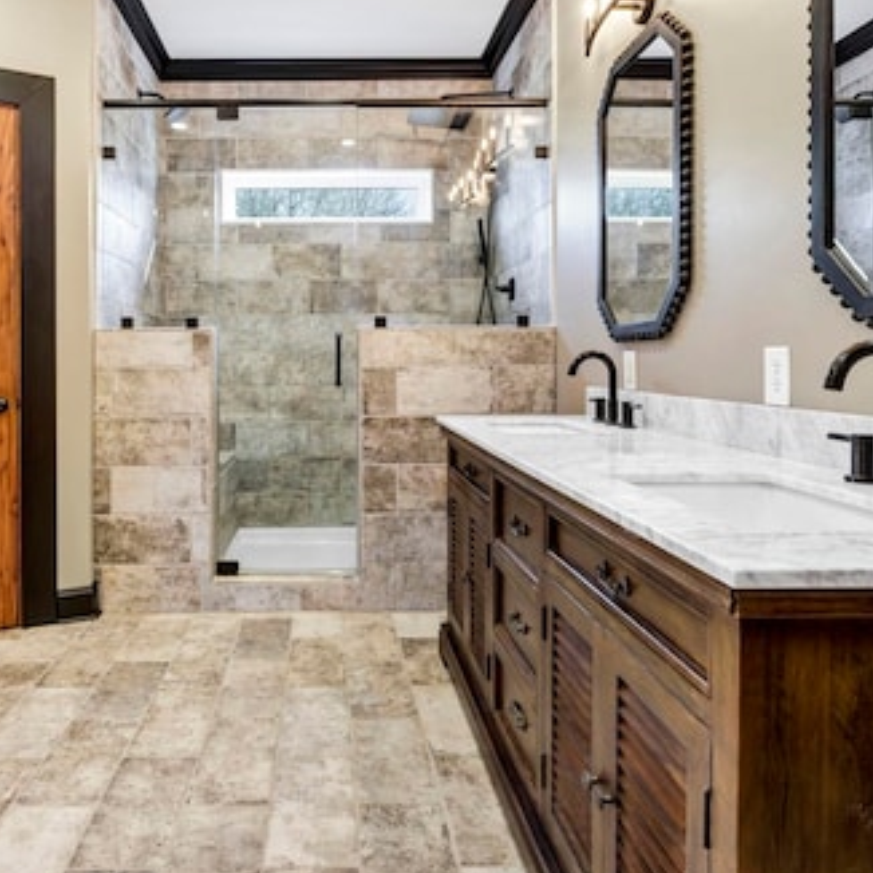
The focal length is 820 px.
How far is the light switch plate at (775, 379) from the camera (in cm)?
183.7
